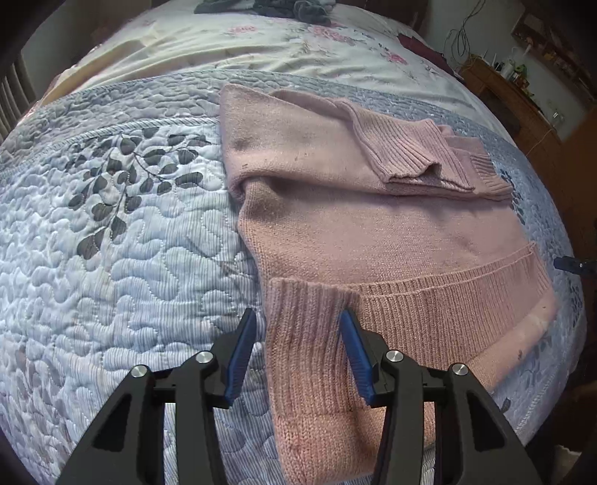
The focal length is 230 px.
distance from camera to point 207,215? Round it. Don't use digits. Sixteen centimetres.
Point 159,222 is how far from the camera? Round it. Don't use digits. Fifteen centimetres.
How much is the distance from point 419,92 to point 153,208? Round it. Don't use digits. Sixty-two centimetres.
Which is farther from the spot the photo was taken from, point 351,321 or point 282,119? Point 282,119.
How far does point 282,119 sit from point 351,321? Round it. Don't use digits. Twenty-two centimetres.
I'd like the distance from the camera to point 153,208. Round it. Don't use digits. Sixteen centimetres.
